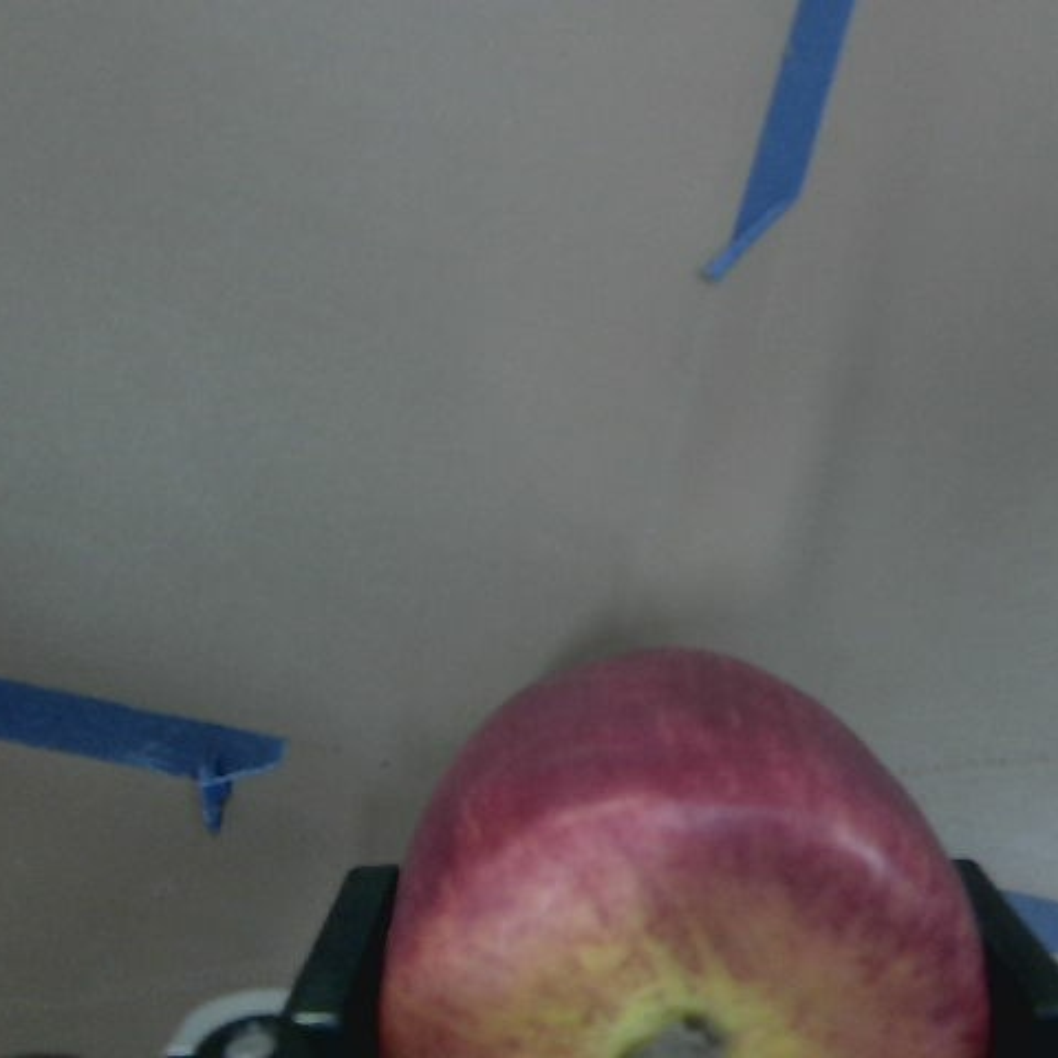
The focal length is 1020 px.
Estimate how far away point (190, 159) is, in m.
0.17
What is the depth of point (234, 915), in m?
0.17
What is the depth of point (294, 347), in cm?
16.9
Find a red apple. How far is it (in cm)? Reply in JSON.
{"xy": [668, 865], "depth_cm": 11.6}
